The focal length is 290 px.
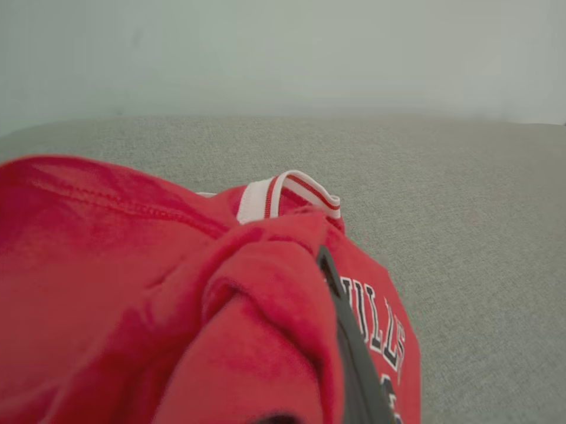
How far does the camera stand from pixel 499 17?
0.39 m

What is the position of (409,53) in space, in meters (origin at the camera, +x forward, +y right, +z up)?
(0.406, 0.178, 0.227)

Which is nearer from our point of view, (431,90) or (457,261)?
(457,261)

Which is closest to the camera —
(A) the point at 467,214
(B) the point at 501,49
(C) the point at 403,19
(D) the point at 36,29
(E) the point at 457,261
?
(E) the point at 457,261

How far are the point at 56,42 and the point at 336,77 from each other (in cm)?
31.6

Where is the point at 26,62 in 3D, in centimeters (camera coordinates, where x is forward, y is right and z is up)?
(30.4, -25.6, 14.9)

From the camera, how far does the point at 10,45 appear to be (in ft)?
0.94

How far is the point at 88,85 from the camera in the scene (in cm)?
33.7

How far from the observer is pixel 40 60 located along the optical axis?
0.31 metres

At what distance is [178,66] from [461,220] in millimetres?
342

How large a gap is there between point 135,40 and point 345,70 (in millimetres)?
254

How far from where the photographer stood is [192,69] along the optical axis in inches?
14.01

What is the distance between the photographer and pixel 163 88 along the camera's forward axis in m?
0.36

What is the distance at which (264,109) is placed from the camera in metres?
0.42

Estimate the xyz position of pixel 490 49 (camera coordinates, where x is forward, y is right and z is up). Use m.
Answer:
(0.435, 0.326, 0.260)

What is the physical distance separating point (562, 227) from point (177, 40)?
1.445ft

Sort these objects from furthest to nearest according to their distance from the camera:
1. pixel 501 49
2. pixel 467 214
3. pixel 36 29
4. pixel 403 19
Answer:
pixel 501 49 > pixel 403 19 > pixel 36 29 > pixel 467 214

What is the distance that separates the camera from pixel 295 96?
0.42 meters

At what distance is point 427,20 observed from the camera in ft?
1.23

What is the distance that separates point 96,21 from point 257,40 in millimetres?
160

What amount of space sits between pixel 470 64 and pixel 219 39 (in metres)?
0.39

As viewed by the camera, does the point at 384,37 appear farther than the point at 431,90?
No

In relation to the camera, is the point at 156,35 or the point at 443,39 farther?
the point at 443,39
